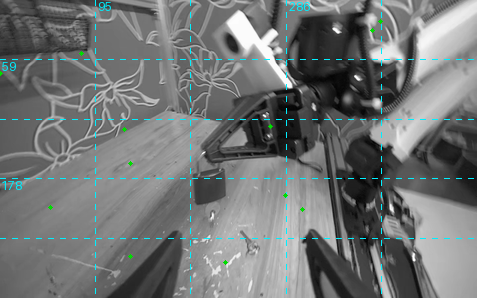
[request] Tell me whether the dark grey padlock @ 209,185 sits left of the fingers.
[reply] yep
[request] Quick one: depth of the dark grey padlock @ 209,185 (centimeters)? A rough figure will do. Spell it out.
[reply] sixteen centimetres
